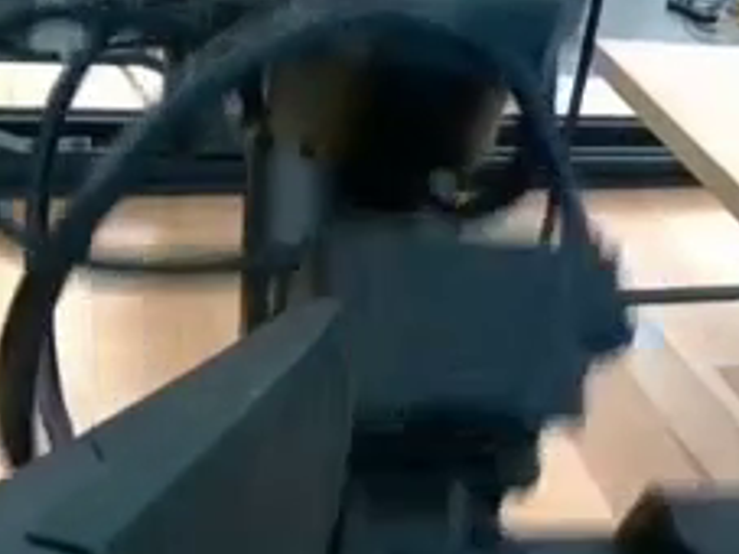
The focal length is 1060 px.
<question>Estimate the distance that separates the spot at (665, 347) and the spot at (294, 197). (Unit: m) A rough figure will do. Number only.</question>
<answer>0.34</answer>
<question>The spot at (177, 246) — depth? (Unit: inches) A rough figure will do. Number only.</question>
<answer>22</answer>
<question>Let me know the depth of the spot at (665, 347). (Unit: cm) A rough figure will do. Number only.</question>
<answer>53</answer>
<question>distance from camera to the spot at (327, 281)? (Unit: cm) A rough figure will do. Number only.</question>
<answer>19</answer>
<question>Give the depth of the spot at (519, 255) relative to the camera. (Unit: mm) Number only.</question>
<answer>190</answer>
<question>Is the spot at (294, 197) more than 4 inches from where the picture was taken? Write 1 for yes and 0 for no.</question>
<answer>1</answer>
